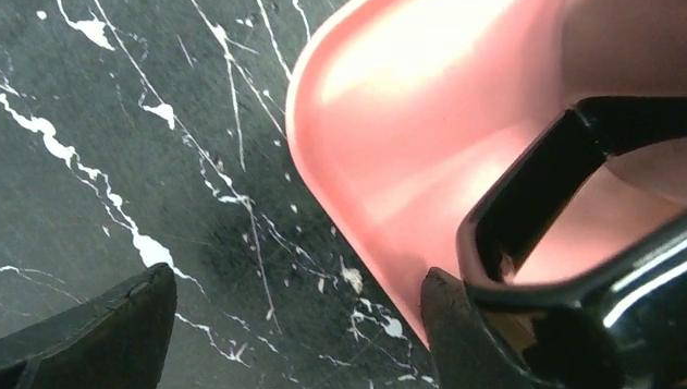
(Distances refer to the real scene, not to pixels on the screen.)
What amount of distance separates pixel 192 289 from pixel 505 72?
4.83 inches

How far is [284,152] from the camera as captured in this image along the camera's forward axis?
15.2 cm

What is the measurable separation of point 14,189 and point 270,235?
0.307 ft

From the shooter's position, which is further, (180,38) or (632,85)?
(180,38)

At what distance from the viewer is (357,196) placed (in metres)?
0.150

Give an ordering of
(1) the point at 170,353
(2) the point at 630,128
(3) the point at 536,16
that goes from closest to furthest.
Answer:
(2) the point at 630,128 → (3) the point at 536,16 → (1) the point at 170,353

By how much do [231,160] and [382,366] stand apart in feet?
0.286

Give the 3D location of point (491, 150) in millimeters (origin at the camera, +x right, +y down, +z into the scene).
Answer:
(44, -13, 147)

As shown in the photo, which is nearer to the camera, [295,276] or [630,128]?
[630,128]

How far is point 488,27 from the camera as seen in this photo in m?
0.141

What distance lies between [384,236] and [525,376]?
7.5 cm

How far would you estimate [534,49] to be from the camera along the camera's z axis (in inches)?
5.59

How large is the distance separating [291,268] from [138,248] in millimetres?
54

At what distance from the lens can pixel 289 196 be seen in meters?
0.154

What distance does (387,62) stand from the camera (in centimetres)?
14.4

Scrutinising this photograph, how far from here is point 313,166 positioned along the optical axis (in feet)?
0.478

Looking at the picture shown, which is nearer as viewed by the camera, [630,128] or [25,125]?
[630,128]

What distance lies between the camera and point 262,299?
6.30 inches

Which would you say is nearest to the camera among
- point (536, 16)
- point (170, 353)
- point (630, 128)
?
point (630, 128)

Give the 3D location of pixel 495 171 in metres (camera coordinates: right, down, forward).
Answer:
(0.046, -0.007, 0.147)

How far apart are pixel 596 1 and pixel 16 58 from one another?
0.579 ft

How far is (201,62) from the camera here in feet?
0.486

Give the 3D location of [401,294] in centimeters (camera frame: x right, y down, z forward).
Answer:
(1.7, 3.1, 14.6)
